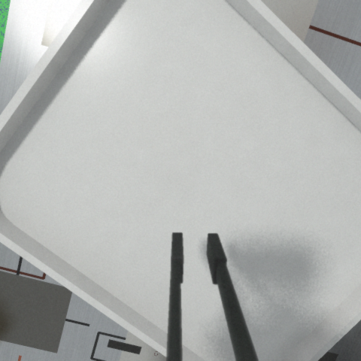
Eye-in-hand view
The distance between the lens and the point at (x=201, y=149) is 181 millimeters.
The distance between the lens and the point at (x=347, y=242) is 199 millimeters.
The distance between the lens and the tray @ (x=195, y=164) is 183 millimeters.
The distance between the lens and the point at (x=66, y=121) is 174 millimeters.
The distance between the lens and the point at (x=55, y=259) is 186 millimeters.
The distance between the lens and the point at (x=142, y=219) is 189 millimeters.
